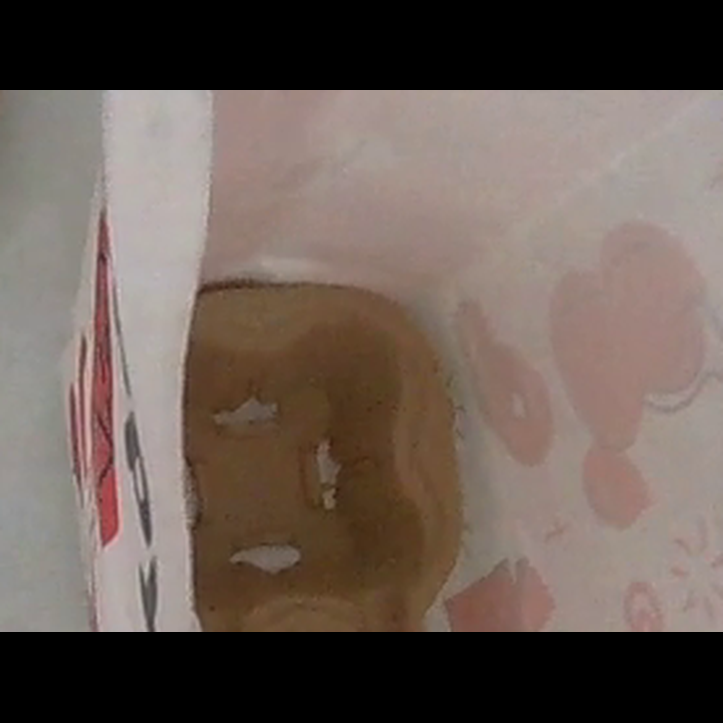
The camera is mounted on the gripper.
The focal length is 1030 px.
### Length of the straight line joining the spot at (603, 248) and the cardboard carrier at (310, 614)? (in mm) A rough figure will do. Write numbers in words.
One hundred twenty-eight millimetres.

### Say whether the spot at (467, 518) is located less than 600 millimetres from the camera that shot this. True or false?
True.

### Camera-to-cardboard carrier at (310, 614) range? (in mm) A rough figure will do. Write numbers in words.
Two hundred ninety-one millimetres.

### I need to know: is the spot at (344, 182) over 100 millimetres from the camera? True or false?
True.

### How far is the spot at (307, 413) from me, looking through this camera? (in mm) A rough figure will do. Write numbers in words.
Three hundred thirty-eight millimetres.

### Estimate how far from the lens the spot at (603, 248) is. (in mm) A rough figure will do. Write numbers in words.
Two hundred forty-six millimetres.

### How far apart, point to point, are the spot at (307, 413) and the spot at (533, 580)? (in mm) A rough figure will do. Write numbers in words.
Ninety-four millimetres.

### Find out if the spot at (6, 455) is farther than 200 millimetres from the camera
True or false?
True.

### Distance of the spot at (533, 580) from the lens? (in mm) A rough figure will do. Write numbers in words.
Two hundred eighty-seven millimetres.

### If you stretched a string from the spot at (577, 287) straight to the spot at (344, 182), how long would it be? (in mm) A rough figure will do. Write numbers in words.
Sixty-one millimetres.

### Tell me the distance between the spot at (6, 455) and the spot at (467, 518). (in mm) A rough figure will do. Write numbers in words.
One hundred forty-six millimetres.

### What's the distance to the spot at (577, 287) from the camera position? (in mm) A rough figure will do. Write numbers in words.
Two hundred fifty-six millimetres.

